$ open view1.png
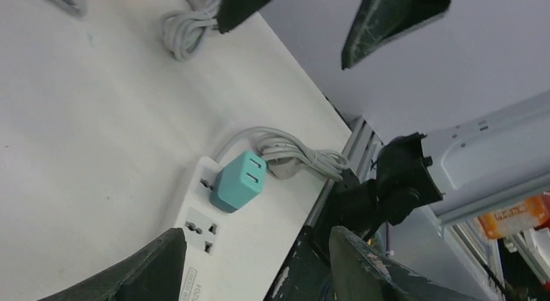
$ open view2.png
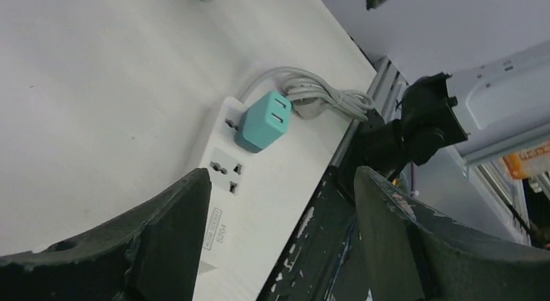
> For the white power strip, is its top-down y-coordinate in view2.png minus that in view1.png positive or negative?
Negative.
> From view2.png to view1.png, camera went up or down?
Up.
